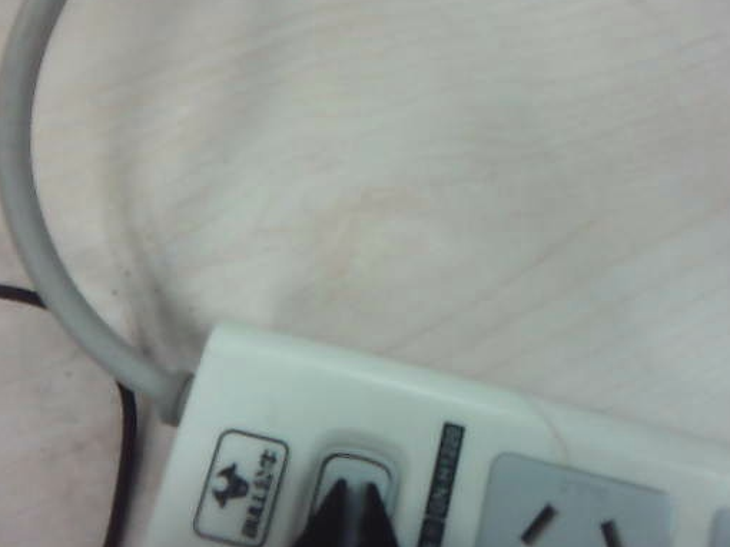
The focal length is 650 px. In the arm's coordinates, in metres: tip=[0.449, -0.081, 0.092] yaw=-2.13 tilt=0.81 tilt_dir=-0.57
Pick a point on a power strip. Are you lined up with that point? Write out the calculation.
Power strip: at (500, 483)
Going straight down, the gripper lands at: (358, 489)
Gap right in the image ≈ 0.024 m
Gap up in the image ≈ 0.002 m
Image right, in the arm's axes = (cos(yaw), sin(yaw)) = (cos(-2.13), sin(-2.13)) = (-0.531, -0.848)
Image up, in the arm's axes = (-sin(yaw), cos(yaw)) = (0.848, -0.531)
Move = gap right × image right + gap up × image up = 0.024 × (-0.531, -0.848) + 0.002 × (0.848, -0.531) = (-0.011, -0.021) m
Target = tip + move = (0.449, -0.081) + (-0.011, -0.021) = (0.438, -0.102) m
Length of the move = √((-0.011)² + (-0.021)²) = 0.024 m
Lined up (within 0.02 m)? 0.024 ≥ 0.02, so no
